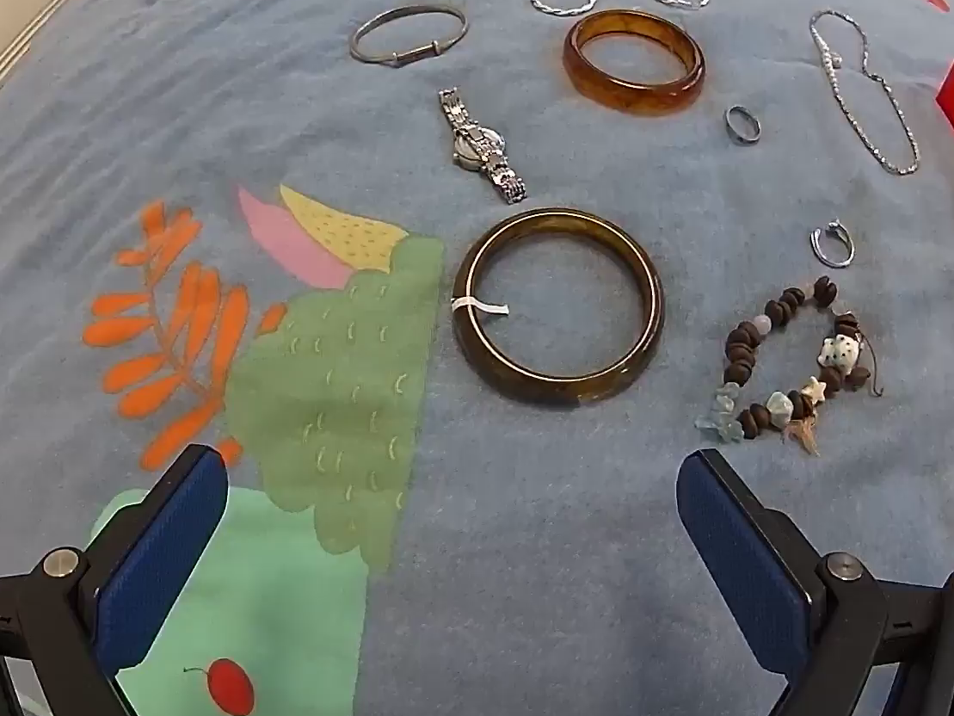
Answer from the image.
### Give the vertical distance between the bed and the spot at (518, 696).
0.0 in.

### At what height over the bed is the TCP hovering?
1.5 in.

